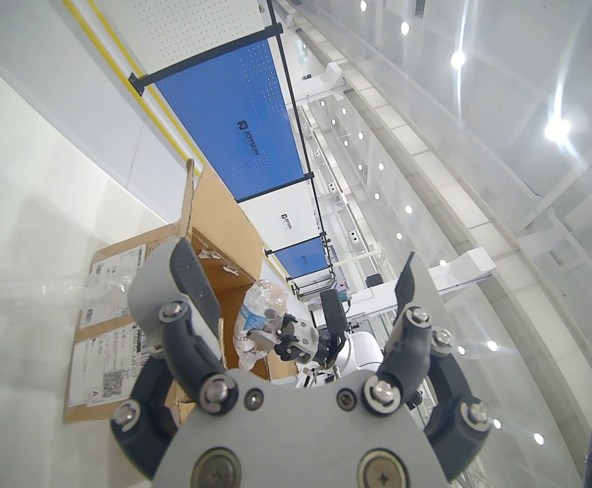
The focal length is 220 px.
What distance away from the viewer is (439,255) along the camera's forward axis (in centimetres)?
566.3

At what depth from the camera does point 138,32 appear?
1.360m

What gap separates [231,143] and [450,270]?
4.980 meters

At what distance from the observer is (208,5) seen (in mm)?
1319

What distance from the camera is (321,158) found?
764.6cm

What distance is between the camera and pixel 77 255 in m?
0.310

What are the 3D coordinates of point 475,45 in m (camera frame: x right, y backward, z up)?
(3.208, -3.639, 3.682)

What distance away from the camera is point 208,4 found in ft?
4.329

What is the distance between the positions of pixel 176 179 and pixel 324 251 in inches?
110.21

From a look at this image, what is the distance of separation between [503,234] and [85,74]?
648.6 cm

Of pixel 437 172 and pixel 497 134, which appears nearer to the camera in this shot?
pixel 497 134

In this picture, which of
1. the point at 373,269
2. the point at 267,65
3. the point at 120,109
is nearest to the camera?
the point at 120,109

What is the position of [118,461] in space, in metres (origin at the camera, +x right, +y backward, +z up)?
(-0.247, -0.264, -0.293)

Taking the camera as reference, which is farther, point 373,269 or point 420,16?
point 373,269

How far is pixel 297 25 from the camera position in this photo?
25.467 feet

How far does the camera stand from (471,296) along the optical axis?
5160mm

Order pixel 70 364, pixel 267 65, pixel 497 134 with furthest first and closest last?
pixel 497 134
pixel 267 65
pixel 70 364

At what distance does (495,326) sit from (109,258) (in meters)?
6.527

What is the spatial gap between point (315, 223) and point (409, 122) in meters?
4.849

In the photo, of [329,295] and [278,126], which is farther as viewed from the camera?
[278,126]

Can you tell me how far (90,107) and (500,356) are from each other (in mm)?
7291

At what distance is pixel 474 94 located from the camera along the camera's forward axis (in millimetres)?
4080

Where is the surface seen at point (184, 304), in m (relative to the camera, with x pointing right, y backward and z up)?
(-0.043, -0.080, -0.022)
